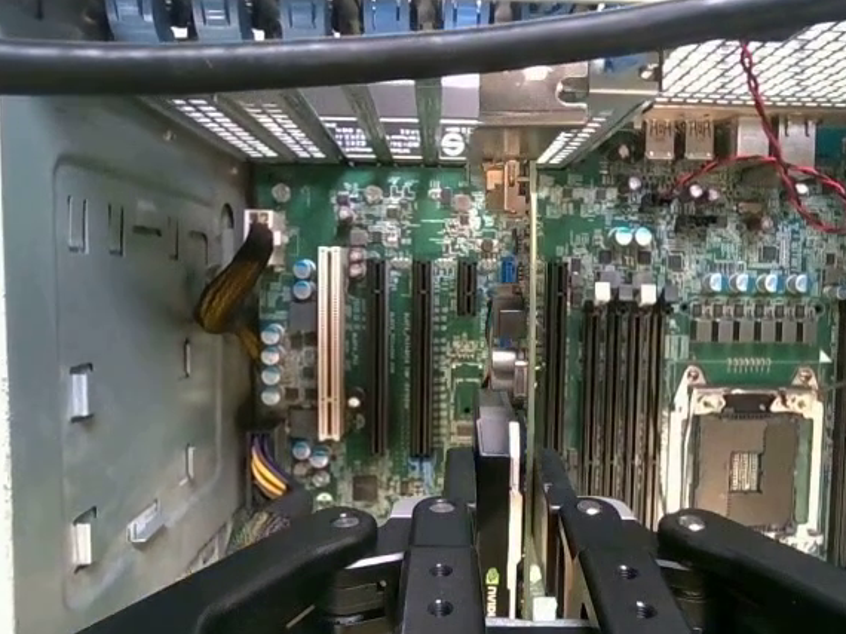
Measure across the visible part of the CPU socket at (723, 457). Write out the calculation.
True size ~ 7.9 cm
Edge pixels: (665, 455), (822, 462)
Apparent size = sqrt((822 - 665)**2 + (462 - 455)**2) = 157 px
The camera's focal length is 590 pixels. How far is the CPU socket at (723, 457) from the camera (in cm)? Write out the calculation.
Distance from the camera = focal length * true size / apparent size = 590 * 7.9 / 157 = 29.7 cm
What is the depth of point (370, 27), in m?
0.144
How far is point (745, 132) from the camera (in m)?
0.243
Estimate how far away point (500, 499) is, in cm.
14.2
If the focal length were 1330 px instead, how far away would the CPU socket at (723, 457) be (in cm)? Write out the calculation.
Distance from the camera = focal length * true size / apparent size = 1330 * 7.9 / 157 = 66.9 cm
